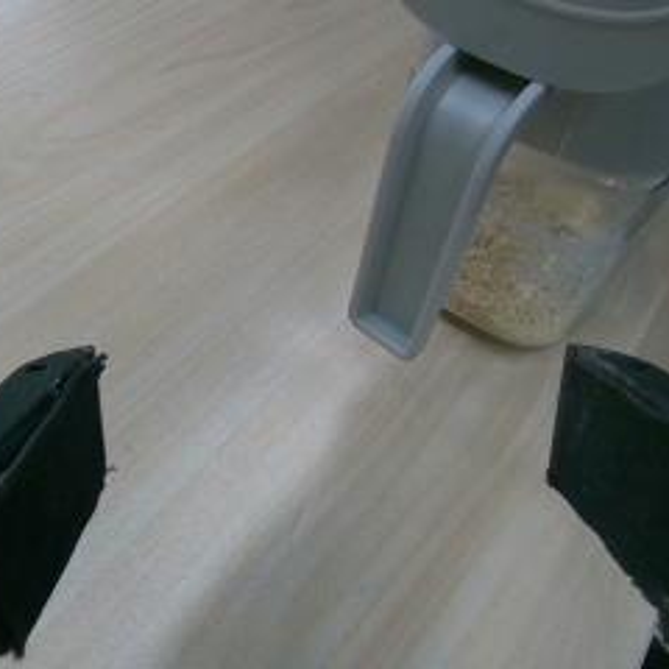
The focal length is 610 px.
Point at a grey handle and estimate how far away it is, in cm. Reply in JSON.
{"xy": [466, 104], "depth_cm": 11.8}
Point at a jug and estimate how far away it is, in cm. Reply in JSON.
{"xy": [639, 62], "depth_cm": 10.1}
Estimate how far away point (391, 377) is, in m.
0.18
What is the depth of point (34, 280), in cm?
20.1
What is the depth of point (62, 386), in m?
0.08
